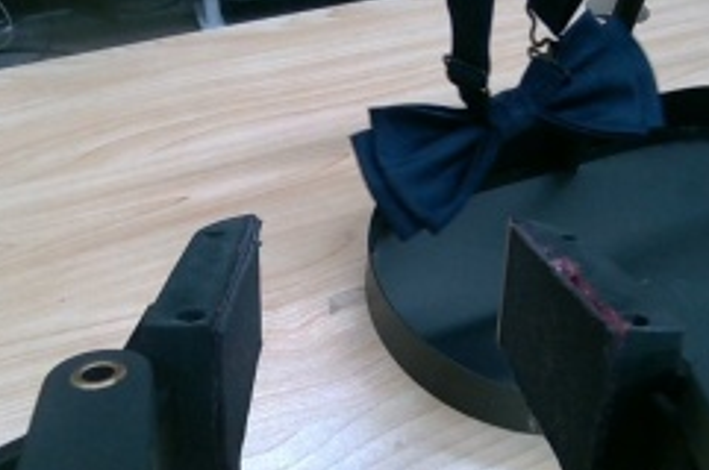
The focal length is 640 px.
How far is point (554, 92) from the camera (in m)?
0.235
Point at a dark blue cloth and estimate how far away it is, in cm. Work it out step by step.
Location: (586, 92)
Opposite edges: (367, 187), (646, 59)
Size in the image = √((646 - 367)² + (187 - 59)²) = 307 px
Real size ≈ 11.4 cm
Depth = focal length × real size / size in the image = 640 × 11.4 / 307 = 23.8 cm
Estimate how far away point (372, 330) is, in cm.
29.2
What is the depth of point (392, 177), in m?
0.250
